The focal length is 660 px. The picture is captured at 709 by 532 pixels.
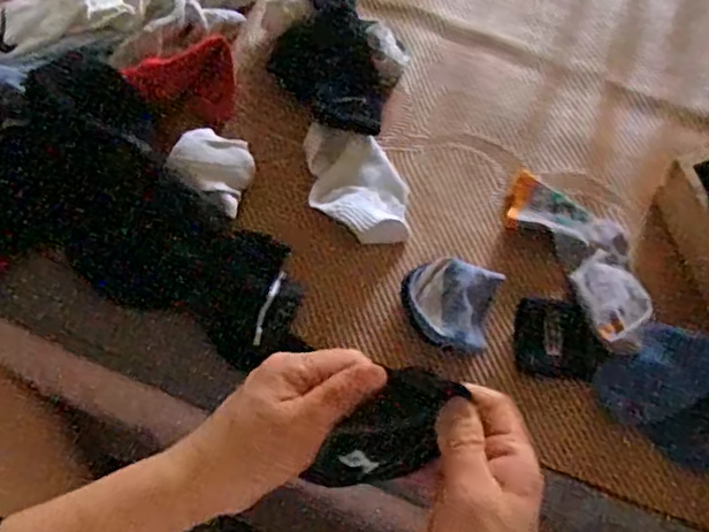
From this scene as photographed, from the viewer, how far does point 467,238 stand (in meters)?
0.65

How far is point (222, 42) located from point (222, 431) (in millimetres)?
472

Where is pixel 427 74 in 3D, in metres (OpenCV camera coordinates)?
(0.081, -0.212, 0.732)

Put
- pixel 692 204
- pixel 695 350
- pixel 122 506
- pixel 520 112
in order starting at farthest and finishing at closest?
pixel 520 112, pixel 692 204, pixel 695 350, pixel 122 506

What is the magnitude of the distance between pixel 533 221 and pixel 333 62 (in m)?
0.26

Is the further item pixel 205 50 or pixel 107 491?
pixel 205 50

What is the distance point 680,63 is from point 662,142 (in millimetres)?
125

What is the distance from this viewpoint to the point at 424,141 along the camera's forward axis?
0.69 metres

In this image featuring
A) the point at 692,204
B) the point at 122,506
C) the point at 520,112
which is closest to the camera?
the point at 122,506

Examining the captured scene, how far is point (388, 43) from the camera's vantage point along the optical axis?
67.9cm

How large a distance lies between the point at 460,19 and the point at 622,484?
534 mm

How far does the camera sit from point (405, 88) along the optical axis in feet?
2.36

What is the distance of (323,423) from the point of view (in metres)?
0.34

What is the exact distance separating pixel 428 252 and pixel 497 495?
34.5cm

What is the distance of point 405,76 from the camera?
0.72 meters

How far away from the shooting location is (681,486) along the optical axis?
56.5 centimetres

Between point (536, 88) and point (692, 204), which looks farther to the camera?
point (536, 88)

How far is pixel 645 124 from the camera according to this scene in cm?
72.2

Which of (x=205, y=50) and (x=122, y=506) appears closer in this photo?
(x=122, y=506)

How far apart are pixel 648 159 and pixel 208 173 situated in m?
0.46

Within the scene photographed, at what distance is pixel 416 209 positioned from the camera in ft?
2.17

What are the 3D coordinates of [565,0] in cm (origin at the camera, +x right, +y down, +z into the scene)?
(25.7, -32.2, 80.3)

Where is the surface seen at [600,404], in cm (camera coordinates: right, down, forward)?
(21.8, 12.3, 58.7)
